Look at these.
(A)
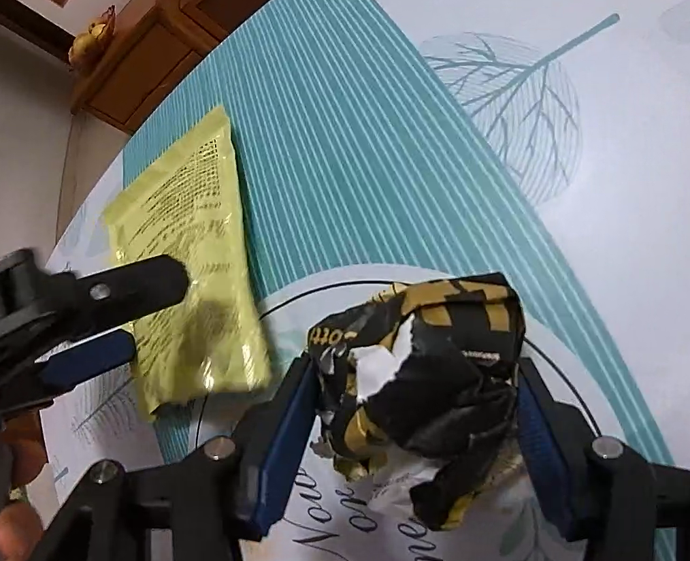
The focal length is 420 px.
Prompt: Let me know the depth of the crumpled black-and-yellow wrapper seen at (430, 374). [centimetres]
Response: About 9.1 centimetres.

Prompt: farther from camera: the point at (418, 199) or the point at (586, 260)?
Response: The point at (418, 199).

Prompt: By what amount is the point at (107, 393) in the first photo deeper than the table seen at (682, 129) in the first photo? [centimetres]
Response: About 15.2 centimetres.

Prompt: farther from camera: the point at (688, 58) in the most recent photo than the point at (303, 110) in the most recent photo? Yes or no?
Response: No.

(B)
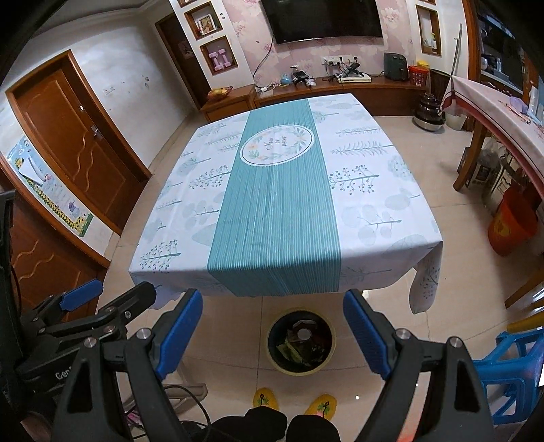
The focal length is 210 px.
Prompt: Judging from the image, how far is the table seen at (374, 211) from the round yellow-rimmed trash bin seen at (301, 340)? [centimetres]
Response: About 59.4 centimetres.

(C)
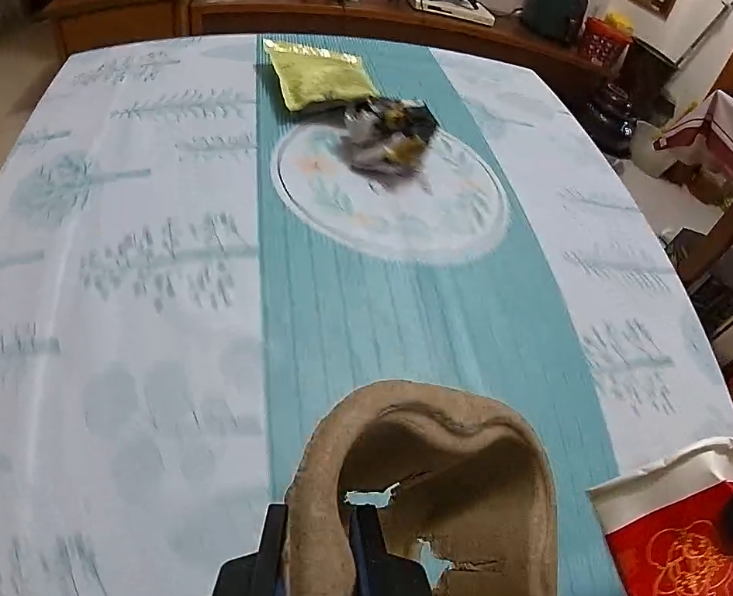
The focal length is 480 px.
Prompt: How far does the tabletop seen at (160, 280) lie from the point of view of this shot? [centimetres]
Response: About 28.9 centimetres.

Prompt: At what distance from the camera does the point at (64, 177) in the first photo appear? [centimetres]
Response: About 213.5 centimetres.

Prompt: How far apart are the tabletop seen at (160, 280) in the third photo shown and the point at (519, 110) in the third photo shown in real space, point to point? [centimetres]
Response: About 46.0 centimetres.

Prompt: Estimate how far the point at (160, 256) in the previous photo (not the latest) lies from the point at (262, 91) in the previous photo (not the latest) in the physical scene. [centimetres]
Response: About 198.6 centimetres.

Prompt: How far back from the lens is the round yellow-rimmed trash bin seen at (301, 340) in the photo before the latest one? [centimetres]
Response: About 71.3 centimetres.

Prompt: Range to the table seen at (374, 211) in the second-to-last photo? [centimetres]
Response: About 32.1 centimetres.

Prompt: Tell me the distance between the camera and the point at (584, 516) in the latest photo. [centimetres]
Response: About 24.7 centimetres.

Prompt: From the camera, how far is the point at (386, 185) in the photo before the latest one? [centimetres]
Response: About 34.2 centimetres.

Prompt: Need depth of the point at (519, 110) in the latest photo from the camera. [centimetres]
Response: About 53.6 centimetres.

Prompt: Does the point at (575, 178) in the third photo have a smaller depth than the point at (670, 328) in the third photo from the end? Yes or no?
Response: No.

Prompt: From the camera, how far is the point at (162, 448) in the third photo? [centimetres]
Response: About 22.4 centimetres.

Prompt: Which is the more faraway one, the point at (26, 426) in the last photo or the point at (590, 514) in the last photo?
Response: The point at (590, 514) in the last photo.

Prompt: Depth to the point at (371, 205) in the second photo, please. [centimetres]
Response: About 32.8 centimetres.

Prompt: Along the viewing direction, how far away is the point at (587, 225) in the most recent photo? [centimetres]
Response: About 41.8 centimetres.

